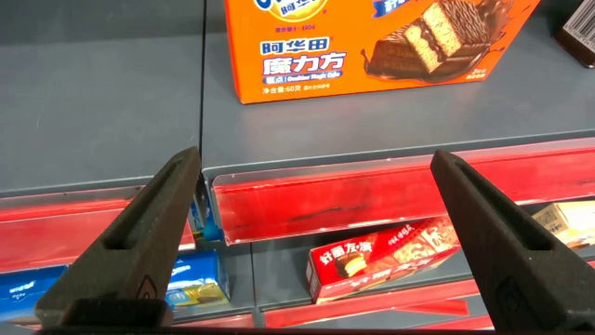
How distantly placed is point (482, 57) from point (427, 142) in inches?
3.05

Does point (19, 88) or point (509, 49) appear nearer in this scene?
point (19, 88)

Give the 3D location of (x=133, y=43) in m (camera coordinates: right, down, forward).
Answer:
(-0.129, -0.097, 0.237)

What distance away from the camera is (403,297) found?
553 millimetres

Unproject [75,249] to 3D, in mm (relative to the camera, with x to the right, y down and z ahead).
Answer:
(-131, 49, 177)

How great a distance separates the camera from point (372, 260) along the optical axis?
47.1 cm

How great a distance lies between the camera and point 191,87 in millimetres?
214

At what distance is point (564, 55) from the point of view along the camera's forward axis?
0.825 feet

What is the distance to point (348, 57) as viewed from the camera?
0.190m

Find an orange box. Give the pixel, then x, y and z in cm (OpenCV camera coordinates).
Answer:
(373,46), at (4.7, -7.4, 18.7)

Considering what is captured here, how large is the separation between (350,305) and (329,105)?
1.470 ft

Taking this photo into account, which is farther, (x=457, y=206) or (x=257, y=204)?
(x=257, y=204)

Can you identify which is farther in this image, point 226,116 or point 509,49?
point 509,49

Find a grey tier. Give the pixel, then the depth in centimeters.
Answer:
(102,93), 20.7 centimeters

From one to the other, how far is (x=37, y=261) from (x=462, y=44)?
297 millimetres

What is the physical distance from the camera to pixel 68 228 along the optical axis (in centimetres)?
16.9

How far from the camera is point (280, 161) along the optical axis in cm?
18.2

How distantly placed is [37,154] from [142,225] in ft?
0.494

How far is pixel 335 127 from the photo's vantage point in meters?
0.199
